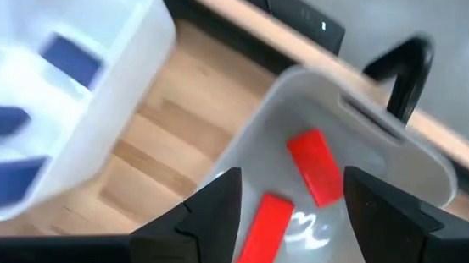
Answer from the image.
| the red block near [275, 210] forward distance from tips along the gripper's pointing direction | 10.4 centimeters |
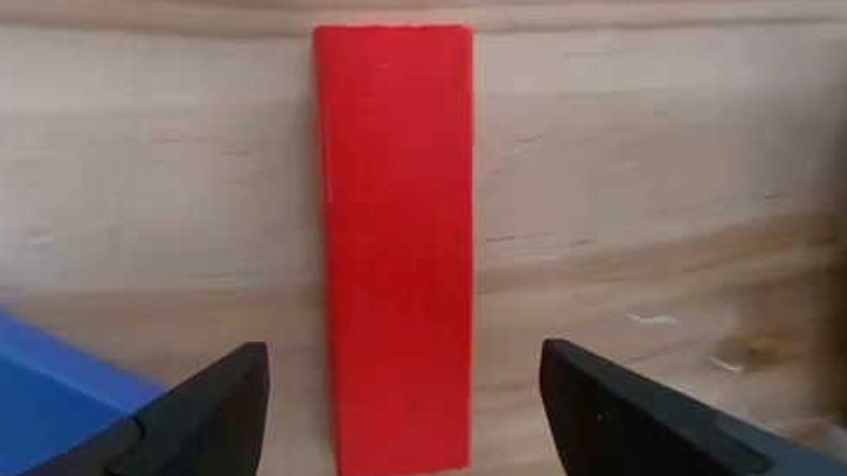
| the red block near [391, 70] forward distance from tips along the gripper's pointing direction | 1.3 centimeters |
